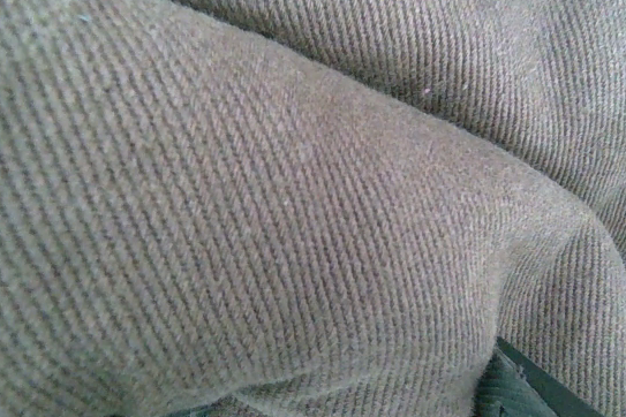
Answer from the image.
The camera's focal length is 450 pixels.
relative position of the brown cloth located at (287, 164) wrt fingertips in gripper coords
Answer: 0.3 in to the left, 2.0 in up, 0.5 in back
